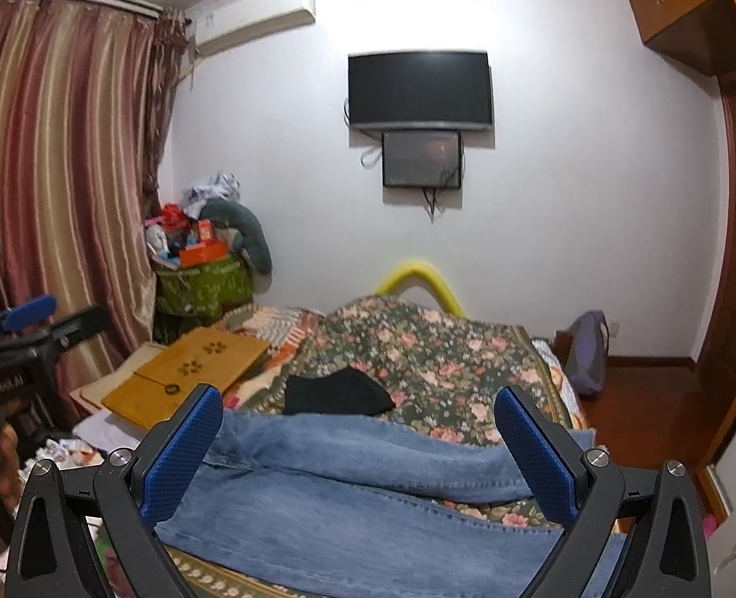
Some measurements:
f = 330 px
Checking: how far is pixel [400, 235] from my camera right now, in metres? 1.73 meters
From the camera's point of view, which is nearer: pixel [358, 281] or pixel [496, 554]? pixel [496, 554]
What's the distance to pixel [292, 324] from the camera position, in metres? 1.28 meters
Camera-to-pixel [485, 333] range, in metres? 0.92 meters
Could you work out the distance between pixel [496, 554] and pixel [358, 281], in metres? 1.65 meters
Depth reading at pixel [492, 184], in metres? 1.52 meters
How far is pixel [582, 401] from me, looking through this camera, in metres? 1.41 meters
Please give distance of pixel [582, 401] from pixel [485, 333]. Measure in metres. 1.05 meters
